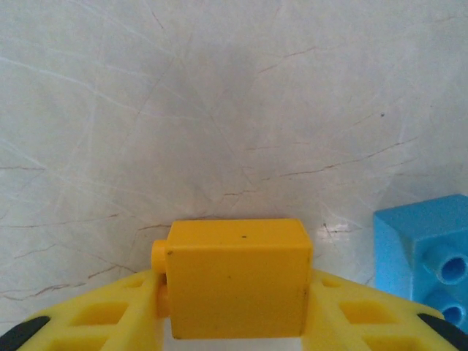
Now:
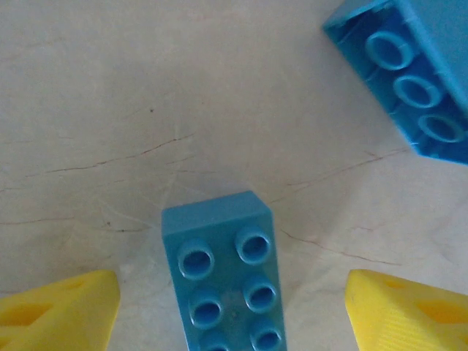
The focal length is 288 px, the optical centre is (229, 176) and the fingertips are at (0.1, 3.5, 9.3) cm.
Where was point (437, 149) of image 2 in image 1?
out of view
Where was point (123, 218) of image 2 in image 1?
[338, 219]
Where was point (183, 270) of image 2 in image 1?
[440, 275]
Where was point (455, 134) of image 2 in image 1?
out of view
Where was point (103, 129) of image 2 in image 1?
[336, 134]
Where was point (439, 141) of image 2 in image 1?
out of view
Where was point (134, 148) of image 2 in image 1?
[359, 153]
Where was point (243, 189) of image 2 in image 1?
[451, 192]
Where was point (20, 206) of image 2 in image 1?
[253, 207]
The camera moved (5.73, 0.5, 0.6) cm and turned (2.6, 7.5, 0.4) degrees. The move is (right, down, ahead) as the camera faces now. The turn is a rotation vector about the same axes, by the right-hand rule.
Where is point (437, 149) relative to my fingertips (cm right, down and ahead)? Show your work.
Match in image 1: out of view, so can't triangulate
Depth ≈ 10.1 cm
Right of the camera = (x - centre x) × depth / focal length = (437 - 229) × 10.1 / 288 = 7.3 cm
Down from the camera = (y - centre y) × depth / focal length = (149 - 176) × 10.1 / 288 = -0.9 cm
Offset = (right, down, depth) - fingertips = (7.3, -0.9, 10.1) - (0.1, 3.5, 9.3) = (7.2, -4.4, 0.8) cm
Between the fingers? no
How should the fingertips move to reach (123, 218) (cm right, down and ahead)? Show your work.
Match in image 1: (338, 219)
Lens distortion: small
Corrected for the turn = (338, 219) rotated by (-2.6, -7.5, -0.4) degrees = (298, 230)
Parallax in x = 298 - 123 = 175 px
Pixels from centre = 298 - 229 = 69 px
Depth = (focal length × move right - pixels from centre × move ahead) / parallax = (288 × 5.73 - 69 × 0.6) / 175 = (1650.24 - 41.4) / 175 = 1608.84 / 175 = 9.2 cm
Right of the camera = (x - centre x) × depth / focal length = (123 - 229) × 9.2 / 288 = -3.4 cm
Down from the camera = (y - centre y) × depth / focal length = (218 - 176) × 9.2 / 288 = 1.3 cm
Offset = (right, down, depth) - fingertips = (-3.4, 1.3, 9.2) - (0.1, 3.5, 9.3) = (-3.5, -2.2, -0.1) cm
Between the fingers? no
